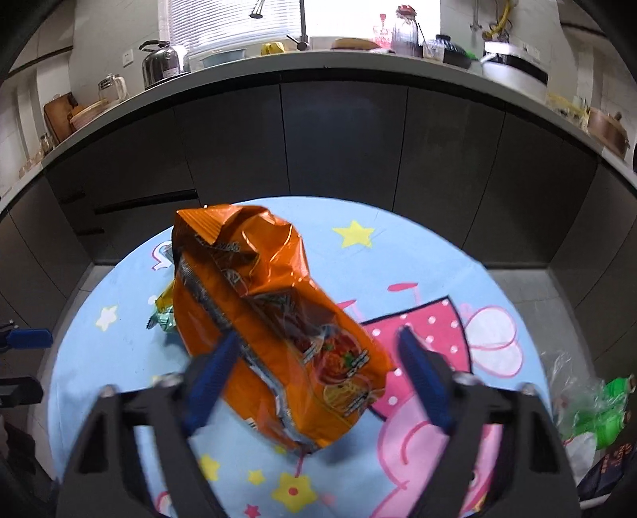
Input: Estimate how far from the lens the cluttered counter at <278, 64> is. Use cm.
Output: about 46.1 cm
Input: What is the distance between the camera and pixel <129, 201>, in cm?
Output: about 76.9 cm
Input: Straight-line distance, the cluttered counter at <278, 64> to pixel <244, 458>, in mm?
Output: about 732 mm
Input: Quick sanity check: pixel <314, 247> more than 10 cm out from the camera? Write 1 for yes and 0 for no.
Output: 1
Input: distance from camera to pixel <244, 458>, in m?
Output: about 0.129 m
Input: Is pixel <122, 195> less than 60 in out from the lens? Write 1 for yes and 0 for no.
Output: 1
